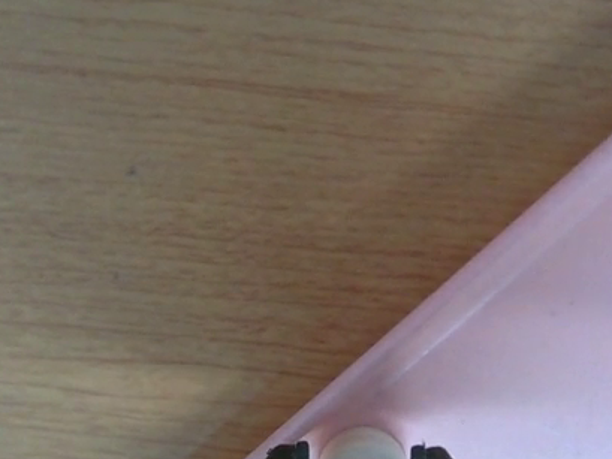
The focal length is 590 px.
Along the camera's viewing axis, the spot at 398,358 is 11 centimeters out.
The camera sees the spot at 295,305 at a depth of 11 centimeters.
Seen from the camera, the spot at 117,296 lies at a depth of 11 centimeters.
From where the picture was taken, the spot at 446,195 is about 10 centimeters away.
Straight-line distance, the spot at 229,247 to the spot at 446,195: 4 centimeters.
